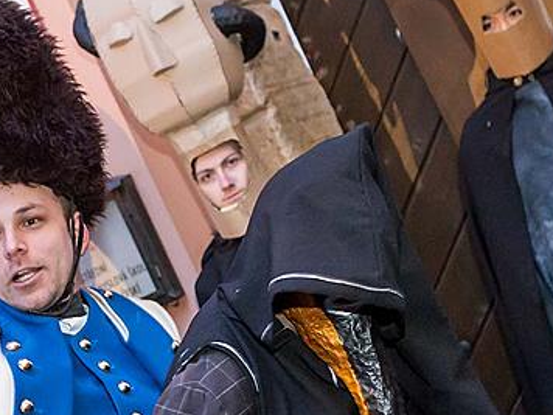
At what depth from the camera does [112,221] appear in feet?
13.1

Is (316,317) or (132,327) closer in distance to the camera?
(316,317)

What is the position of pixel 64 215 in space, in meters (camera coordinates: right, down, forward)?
(-0.40, 0.01, 2.54)

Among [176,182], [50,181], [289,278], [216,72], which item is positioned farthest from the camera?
[176,182]

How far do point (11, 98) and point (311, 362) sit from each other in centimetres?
90

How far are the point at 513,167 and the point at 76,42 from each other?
1249 millimetres

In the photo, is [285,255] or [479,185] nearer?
[285,255]

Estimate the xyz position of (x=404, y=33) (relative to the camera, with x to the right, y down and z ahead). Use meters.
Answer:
(0.40, -0.54, 4.29)

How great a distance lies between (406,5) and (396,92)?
27 cm

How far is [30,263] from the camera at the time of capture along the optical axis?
7.87ft

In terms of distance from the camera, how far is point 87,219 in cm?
270

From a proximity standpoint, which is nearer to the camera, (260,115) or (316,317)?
(316,317)

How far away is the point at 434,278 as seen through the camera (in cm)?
435

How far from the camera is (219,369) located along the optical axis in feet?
6.20

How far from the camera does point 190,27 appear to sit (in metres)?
3.38

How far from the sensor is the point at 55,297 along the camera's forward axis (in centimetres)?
242

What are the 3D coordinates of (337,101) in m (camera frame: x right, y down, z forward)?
(0.20, -0.34, 4.41)

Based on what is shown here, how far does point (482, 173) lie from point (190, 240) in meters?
0.91

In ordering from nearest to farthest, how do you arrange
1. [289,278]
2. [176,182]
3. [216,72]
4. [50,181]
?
1. [289,278]
2. [50,181]
3. [216,72]
4. [176,182]

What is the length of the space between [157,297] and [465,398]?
2.09 metres

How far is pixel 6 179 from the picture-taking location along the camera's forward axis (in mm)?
2472

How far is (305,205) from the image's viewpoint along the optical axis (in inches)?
75.2

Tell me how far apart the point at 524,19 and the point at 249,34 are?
71 centimetres
